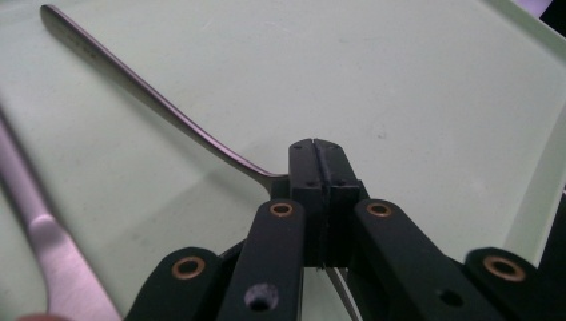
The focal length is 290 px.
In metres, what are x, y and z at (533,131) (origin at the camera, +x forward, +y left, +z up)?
(0.198, -0.172, 0.020)

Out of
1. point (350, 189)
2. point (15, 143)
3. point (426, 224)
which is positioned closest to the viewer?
point (350, 189)

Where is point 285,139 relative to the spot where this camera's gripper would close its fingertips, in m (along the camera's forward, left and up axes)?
(0.034, 0.009, 0.012)

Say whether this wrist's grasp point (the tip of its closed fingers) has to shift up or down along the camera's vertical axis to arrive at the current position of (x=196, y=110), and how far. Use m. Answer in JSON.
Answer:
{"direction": "up", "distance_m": 0.026}

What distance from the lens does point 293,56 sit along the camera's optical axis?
0.173 meters

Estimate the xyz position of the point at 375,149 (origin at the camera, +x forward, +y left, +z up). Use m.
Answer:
(0.159, -0.051, 0.006)

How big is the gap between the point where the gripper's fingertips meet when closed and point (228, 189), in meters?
0.038

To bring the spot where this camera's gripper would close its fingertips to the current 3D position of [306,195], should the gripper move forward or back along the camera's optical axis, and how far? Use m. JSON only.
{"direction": "back", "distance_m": 0.030}

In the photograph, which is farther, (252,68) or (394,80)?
(394,80)

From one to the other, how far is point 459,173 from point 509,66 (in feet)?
0.410

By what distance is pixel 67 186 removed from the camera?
110mm

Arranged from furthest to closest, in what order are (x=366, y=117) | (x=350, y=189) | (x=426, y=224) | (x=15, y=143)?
(x=366, y=117), (x=426, y=224), (x=15, y=143), (x=350, y=189)

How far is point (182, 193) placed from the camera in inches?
4.74

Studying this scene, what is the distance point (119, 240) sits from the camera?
4.20 inches

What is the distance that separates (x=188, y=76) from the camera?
0.483 feet

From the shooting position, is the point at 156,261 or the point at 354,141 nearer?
the point at 156,261

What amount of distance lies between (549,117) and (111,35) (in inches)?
11.40

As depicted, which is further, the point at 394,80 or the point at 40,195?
the point at 394,80

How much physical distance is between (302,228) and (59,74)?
134mm

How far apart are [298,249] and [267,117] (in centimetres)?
9.8

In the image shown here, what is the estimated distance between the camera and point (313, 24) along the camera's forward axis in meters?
0.190

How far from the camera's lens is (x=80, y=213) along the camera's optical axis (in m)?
0.107

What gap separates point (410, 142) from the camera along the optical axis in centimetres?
16.7

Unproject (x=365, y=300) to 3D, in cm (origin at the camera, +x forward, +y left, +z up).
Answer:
(7.1, -2.0, -3.4)

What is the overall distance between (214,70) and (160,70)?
0.026 m

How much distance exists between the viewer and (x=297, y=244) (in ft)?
0.205

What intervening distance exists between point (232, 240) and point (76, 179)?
6.5 centimetres
